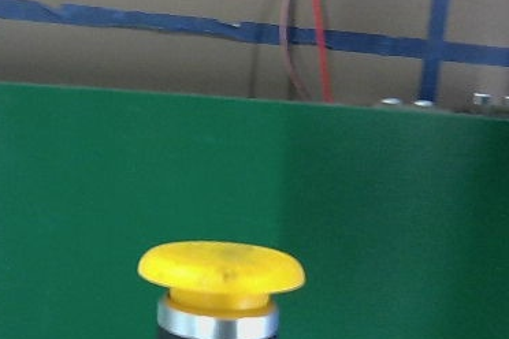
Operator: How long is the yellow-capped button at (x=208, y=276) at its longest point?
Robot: roughly 4.1 cm
